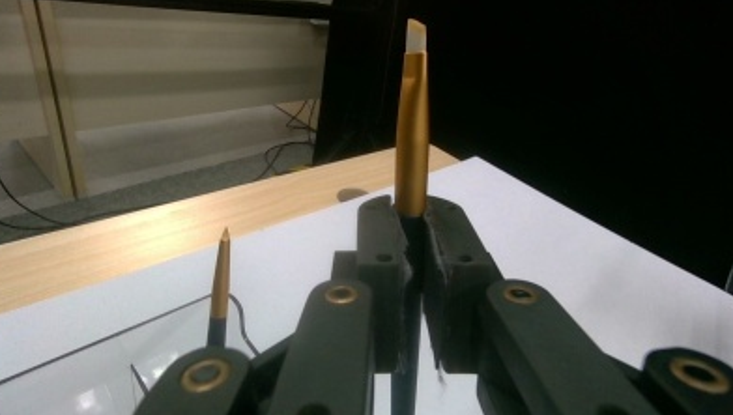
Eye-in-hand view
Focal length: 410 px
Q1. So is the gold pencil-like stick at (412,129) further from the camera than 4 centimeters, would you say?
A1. yes

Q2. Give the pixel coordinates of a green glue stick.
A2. green glue stick not found

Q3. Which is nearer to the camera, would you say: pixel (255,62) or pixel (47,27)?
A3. pixel (47,27)

